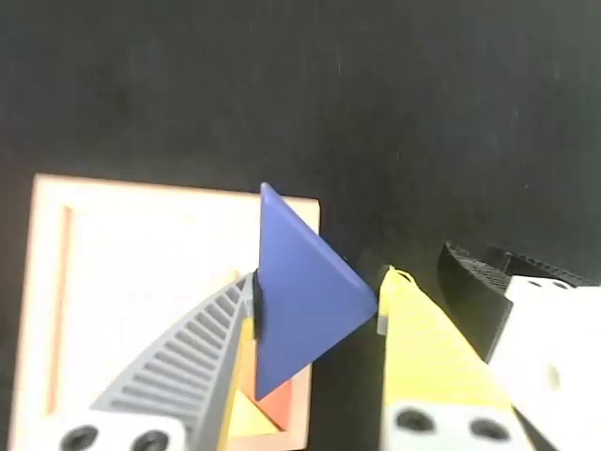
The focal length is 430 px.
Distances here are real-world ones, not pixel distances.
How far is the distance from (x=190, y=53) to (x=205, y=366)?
0.161 metres

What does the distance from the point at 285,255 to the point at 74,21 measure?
0.153 metres

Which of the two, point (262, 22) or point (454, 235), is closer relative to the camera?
point (262, 22)

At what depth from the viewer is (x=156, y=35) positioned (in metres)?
0.200

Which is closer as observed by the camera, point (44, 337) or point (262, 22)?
point (44, 337)

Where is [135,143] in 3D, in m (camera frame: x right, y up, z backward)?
(-0.069, 0.035, -0.192)

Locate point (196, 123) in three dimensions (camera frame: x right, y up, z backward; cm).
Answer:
(-4.4, 4.5, -20.0)

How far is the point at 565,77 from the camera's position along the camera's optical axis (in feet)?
0.926

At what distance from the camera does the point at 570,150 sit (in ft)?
0.920

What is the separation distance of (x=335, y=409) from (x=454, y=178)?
0.143m

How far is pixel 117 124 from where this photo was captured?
19.1 cm

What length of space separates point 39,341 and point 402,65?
22.1cm

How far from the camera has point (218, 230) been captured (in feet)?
0.652

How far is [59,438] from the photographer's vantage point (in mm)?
69

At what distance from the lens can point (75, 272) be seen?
179mm

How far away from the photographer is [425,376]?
3.46 inches

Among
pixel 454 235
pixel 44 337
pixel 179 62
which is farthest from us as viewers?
pixel 454 235

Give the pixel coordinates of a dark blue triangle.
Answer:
[297, 254]
